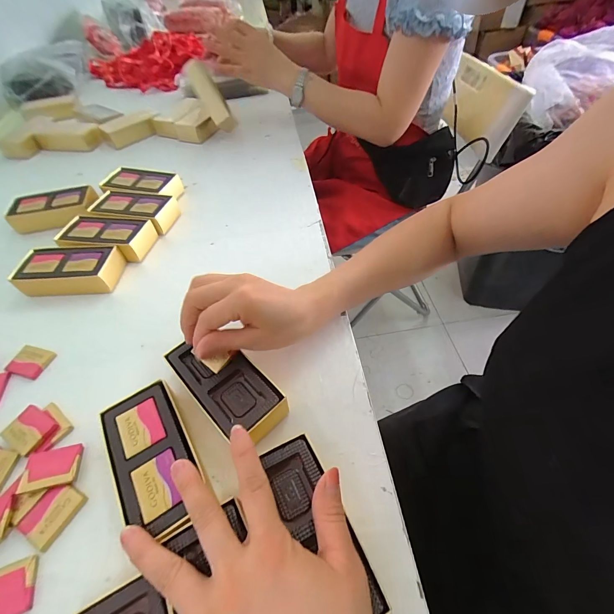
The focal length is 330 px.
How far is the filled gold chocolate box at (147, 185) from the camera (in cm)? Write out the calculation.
Edges: (100, 182), (184, 191)
Real size ≈ 13.6 cm
Apparent size = √((184 − 100)² + (191 − 182)²) = 84 px
Depth = focal length × real size ÷ apparent size = 330 × 13.6 ÷ 84 = 53.4 cm
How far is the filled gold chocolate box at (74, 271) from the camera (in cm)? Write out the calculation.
Edges: (11, 274), (124, 270)
Real size ≈ 14.3 cm
Apparent size = √((124 − 11)² + (274 − 270)²) = 113 px
Depth = focal length × real size ÷ apparent size = 330 × 14.3 ÷ 113 = 41.8 cm
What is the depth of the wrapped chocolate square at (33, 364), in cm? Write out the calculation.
Edges: (5, 370), (56, 354)
Real size ≈ 5.7 cm
Apparent size = √((56 − 5)² + (370 − 354)²) = 53 px
Depth = focal length × real size ÷ apparent size = 330 × 5.7 ÷ 53 = 35.5 cm
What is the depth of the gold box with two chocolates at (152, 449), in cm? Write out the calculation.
Edges: (122, 400), (176, 528)
Real size ≈ 11.1 cm
Apparent size = √((176 − 122)² + (528 − 400)²) = 139 px
Depth = focal length × real size ÷ apparent size = 330 × 11.1 ÷ 139 = 26.4 cm
